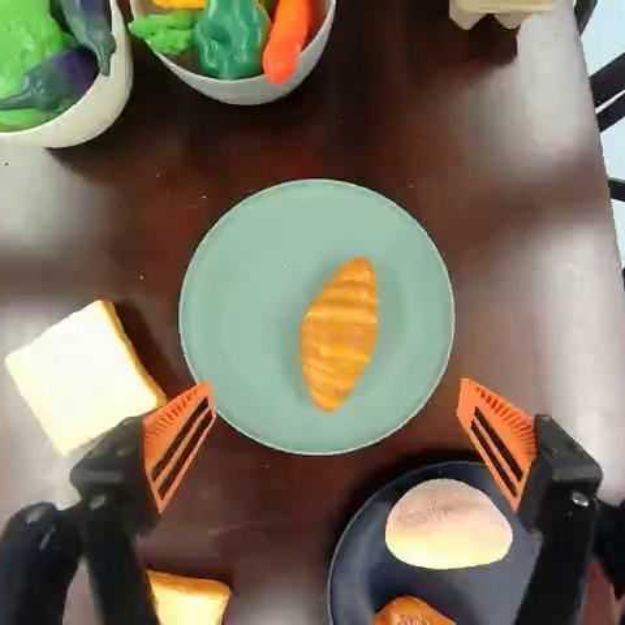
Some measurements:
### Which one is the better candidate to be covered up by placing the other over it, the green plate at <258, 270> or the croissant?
the croissant

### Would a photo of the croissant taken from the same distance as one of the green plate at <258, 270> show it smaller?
yes

